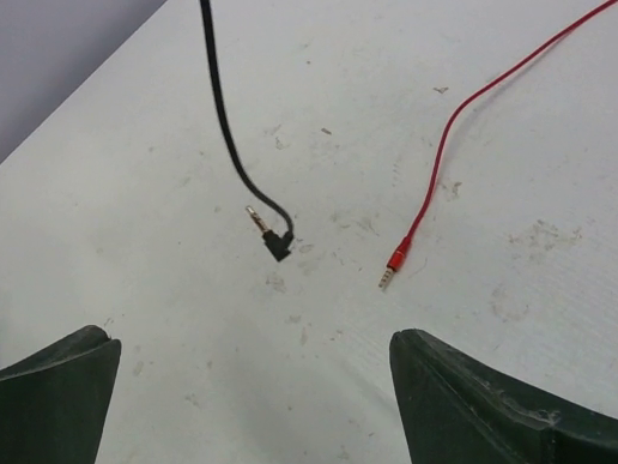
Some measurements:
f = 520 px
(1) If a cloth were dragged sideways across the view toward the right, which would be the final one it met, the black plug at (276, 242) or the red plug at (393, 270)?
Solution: The red plug.
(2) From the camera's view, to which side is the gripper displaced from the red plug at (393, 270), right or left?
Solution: Left.
